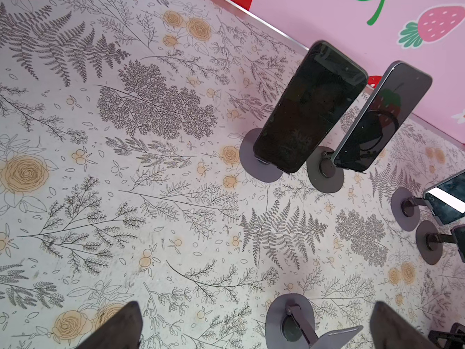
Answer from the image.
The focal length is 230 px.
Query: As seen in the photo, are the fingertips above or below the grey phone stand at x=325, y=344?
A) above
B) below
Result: A) above
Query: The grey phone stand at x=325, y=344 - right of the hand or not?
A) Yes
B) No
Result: A) Yes
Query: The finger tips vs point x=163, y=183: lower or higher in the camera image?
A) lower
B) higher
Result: A) lower
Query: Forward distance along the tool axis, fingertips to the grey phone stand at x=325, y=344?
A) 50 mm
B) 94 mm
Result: B) 94 mm
